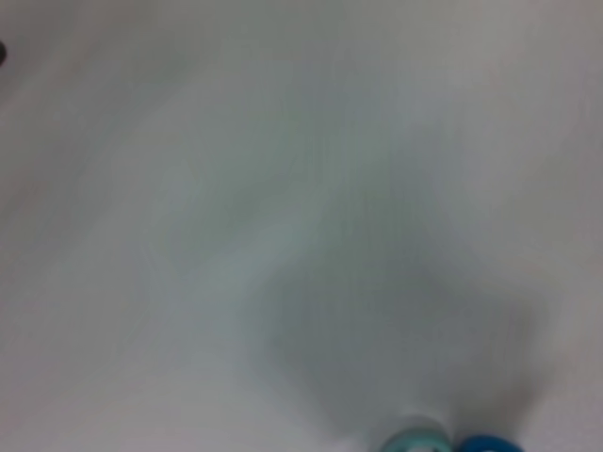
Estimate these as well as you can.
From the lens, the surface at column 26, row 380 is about 0.204m away.
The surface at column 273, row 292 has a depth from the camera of 0.193m.
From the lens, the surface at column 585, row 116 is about 0.181m away.
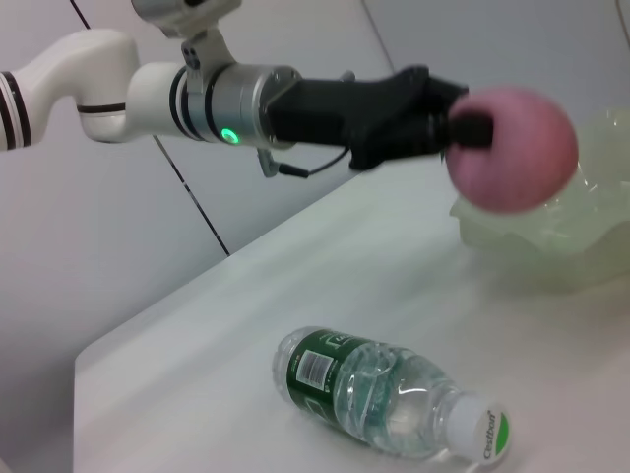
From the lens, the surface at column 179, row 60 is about 0.812m away.
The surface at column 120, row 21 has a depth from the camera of 0.778m.
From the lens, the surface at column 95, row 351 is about 0.767m away.
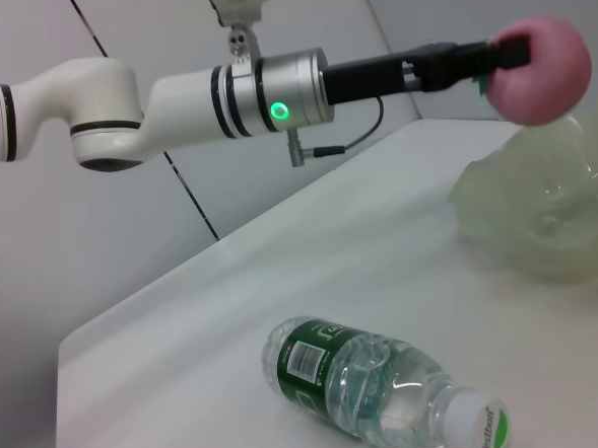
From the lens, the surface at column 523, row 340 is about 0.389m away.
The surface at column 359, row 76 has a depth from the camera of 0.428m.
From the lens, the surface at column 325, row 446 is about 0.390m away.
